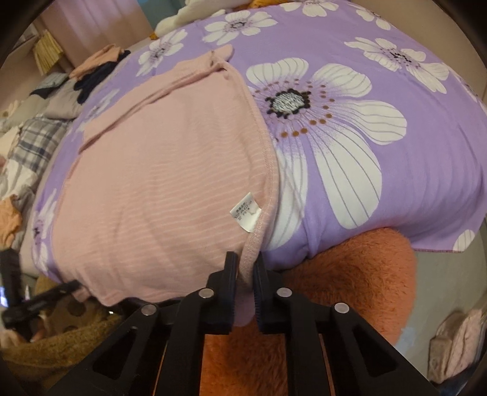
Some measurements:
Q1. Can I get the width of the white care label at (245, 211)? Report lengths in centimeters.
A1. Around 1.7cm, I'd say.

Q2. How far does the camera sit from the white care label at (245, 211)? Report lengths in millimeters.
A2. Roughly 120mm.

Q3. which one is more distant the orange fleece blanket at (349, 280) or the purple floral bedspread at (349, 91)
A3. That would be the purple floral bedspread.

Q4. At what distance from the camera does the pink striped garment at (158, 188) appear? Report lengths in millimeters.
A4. Depth: 151mm.

